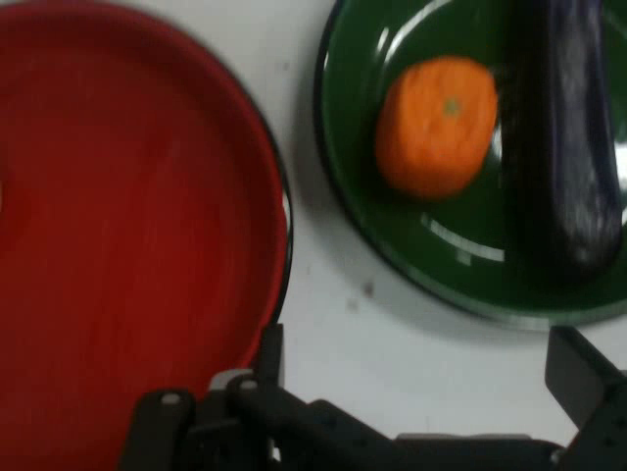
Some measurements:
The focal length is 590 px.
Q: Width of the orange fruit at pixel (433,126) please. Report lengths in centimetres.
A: In reality, the orange fruit at pixel (433,126) is 5 centimetres wide.
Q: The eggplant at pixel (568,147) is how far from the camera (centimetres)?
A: The eggplant at pixel (568,147) appears at a camera distance of 29 centimetres.
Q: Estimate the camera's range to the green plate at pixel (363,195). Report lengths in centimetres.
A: The distance from the camera to the green plate at pixel (363,195) is 31 centimetres.
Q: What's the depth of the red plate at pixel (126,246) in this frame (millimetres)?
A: From the lens, the red plate at pixel (126,246) is about 316 millimetres away.
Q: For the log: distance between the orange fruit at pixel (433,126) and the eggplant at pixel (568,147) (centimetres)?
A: The estimated distance from the eggplant at pixel (568,147) to the orange fruit at pixel (433,126) is 7 centimetres.
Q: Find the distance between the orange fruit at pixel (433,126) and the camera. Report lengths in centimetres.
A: The range from the camera to the orange fruit at pixel (433,126) is 28 centimetres.
